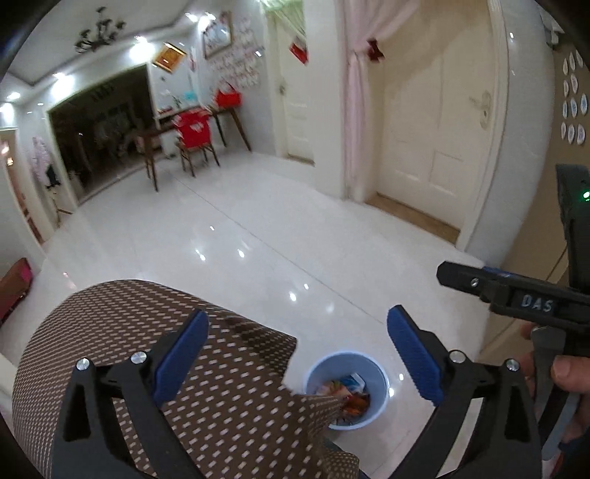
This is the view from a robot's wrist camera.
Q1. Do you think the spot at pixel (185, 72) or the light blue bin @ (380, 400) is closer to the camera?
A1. light blue bin @ (380, 400)

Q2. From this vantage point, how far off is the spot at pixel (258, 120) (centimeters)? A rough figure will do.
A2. 263

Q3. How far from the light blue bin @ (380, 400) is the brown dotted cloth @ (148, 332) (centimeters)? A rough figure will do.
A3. 62

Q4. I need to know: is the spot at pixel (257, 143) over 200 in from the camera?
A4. Nope.

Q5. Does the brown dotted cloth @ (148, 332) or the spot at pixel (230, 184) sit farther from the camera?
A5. spot at pixel (230, 184)

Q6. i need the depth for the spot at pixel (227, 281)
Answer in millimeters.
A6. 1234

